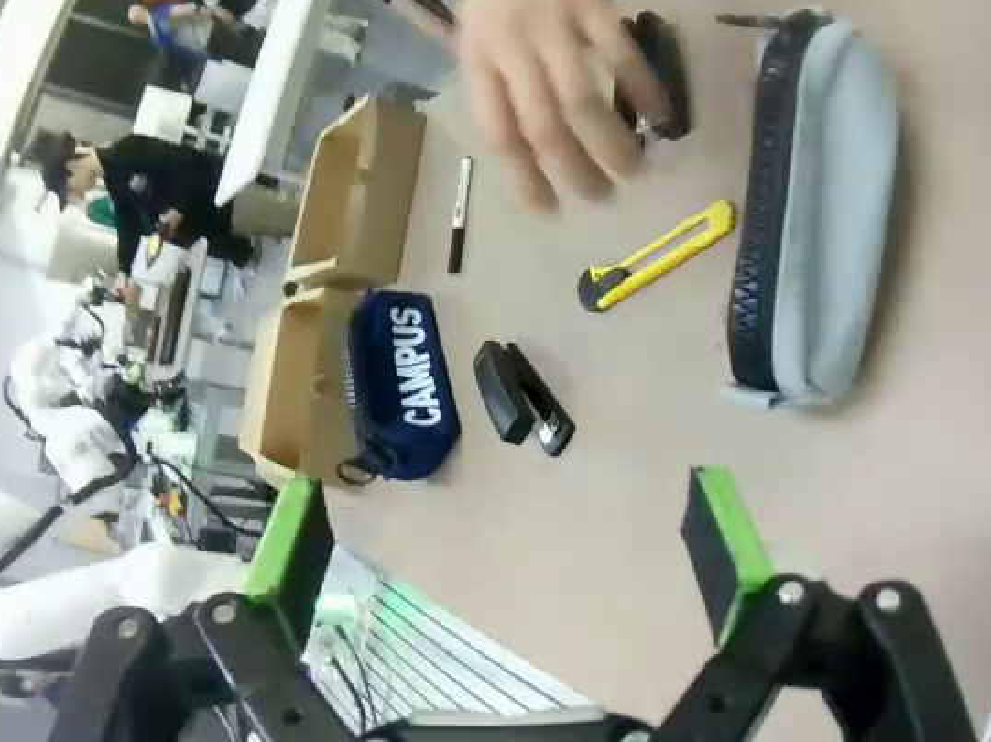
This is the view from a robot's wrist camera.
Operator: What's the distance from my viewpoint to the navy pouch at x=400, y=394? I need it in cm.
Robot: The navy pouch at x=400, y=394 lies at roughly 65.9cm from the camera.
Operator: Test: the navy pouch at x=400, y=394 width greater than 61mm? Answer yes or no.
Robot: yes
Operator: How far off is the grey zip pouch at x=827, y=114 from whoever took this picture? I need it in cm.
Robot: In camera coordinates, the grey zip pouch at x=827, y=114 has a depth of 29.0cm.
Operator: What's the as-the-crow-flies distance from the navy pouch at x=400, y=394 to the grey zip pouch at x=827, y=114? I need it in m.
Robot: Measured point to point, the navy pouch at x=400, y=394 and the grey zip pouch at x=827, y=114 are 0.482m apart.
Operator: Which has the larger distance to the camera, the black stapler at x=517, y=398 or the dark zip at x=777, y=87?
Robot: Measured from the camera, the farther of the black stapler at x=517, y=398 and the dark zip at x=777, y=87 is the black stapler.
